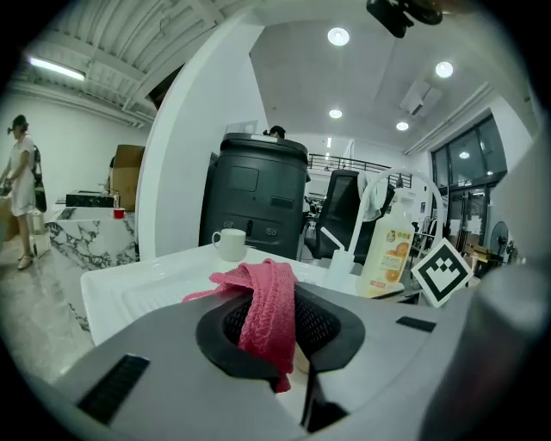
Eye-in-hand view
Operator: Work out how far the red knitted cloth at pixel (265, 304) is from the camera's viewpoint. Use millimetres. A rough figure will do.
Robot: 76
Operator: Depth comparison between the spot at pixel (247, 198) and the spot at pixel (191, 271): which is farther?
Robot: spot at pixel (247, 198)
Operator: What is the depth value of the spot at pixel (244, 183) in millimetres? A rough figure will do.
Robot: 661
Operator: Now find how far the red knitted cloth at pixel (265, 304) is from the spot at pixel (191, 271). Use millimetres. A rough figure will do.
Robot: 344
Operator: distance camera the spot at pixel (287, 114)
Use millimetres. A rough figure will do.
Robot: 4237
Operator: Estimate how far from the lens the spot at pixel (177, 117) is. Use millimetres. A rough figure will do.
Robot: 369
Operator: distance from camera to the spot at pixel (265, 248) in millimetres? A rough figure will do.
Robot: 696
